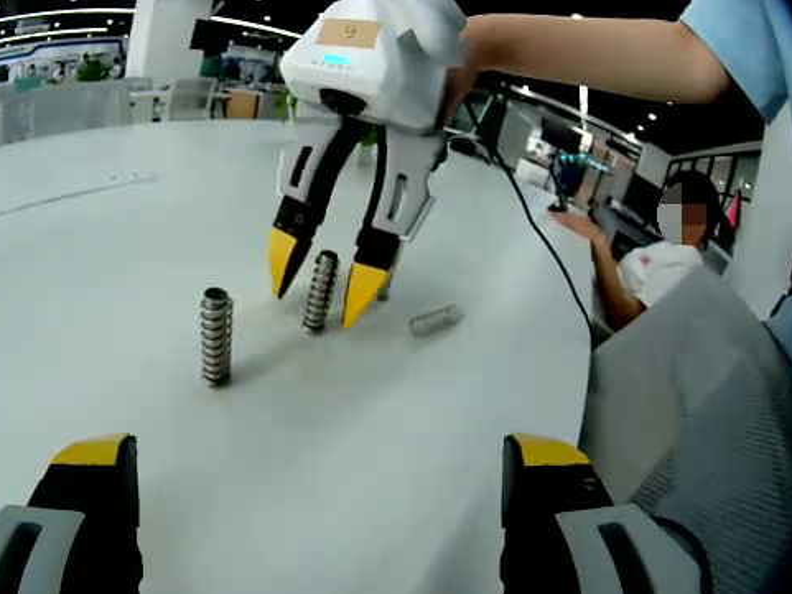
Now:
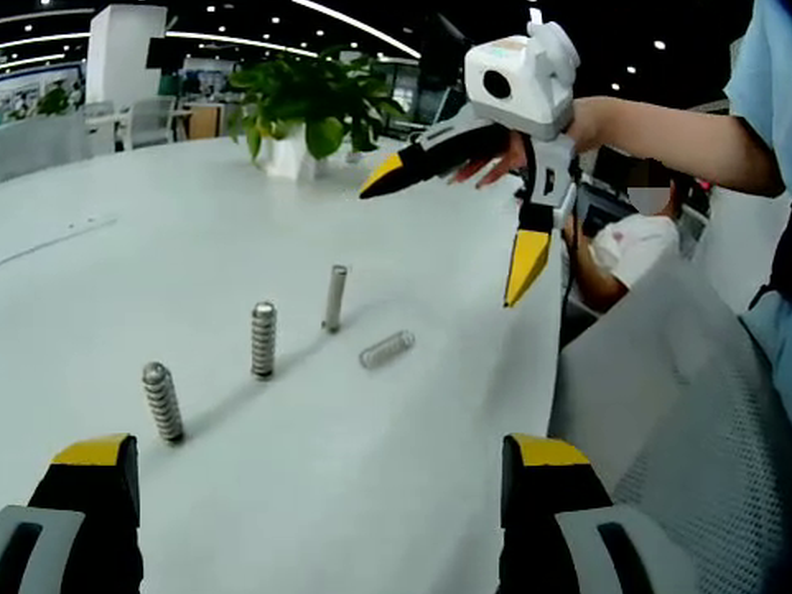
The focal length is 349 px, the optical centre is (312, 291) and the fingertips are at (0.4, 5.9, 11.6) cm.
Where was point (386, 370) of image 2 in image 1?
[433, 341]
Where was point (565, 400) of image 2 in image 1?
[597, 395]
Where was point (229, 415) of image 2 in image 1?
[276, 366]
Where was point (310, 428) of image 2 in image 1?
[360, 385]
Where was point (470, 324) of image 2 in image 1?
[514, 307]
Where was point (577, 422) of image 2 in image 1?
[606, 415]
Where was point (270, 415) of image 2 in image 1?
[317, 371]
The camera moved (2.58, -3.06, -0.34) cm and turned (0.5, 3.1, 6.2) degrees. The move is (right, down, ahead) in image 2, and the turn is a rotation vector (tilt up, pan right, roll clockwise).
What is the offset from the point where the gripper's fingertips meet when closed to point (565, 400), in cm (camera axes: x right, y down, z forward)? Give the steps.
Same point in image 1: (597, 395)
Lens distortion: too large to triangulate
Depth by eye ≈ 23.8 cm
Right of the camera ≈ 22.4 cm
Down from the camera ≈ 9.7 cm
From the fingertips = (right, down, depth) − fingertips = (22.4, 9.7, 23.8) − (0.4, 5.9, 11.6) = (22.0, 3.8, 12.2) cm
Is that point where the fingertips would close? no
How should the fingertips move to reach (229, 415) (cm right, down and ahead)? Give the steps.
Same point in image 1: (276, 366)
Lens distortion: too large to triangulate
Depth by eye ≈ 20.8 cm
Right of the camera ≈ -5.2 cm
Down from the camera ≈ 7.9 cm
From the fingertips = (right, down, depth) − fingertips = (-5.2, 7.9, 20.8) − (0.4, 5.9, 11.6) = (-5.6, 2.0, 9.2) cm
Is that point where the fingertips would close? no
